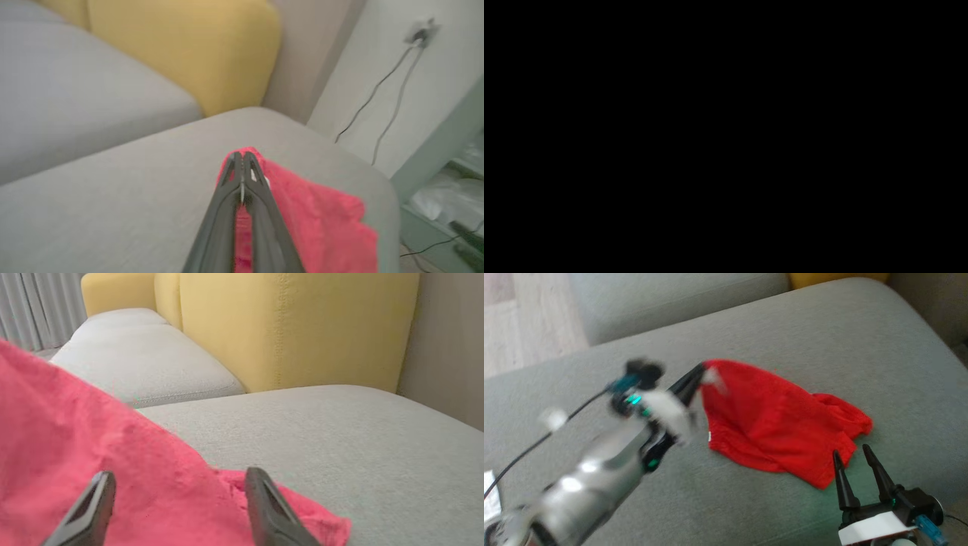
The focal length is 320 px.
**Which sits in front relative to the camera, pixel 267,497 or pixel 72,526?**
pixel 72,526

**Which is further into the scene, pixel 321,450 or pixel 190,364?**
pixel 190,364

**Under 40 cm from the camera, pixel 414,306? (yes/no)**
No.

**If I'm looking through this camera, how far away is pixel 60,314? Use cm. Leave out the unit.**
327.6

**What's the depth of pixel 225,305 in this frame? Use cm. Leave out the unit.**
90.1

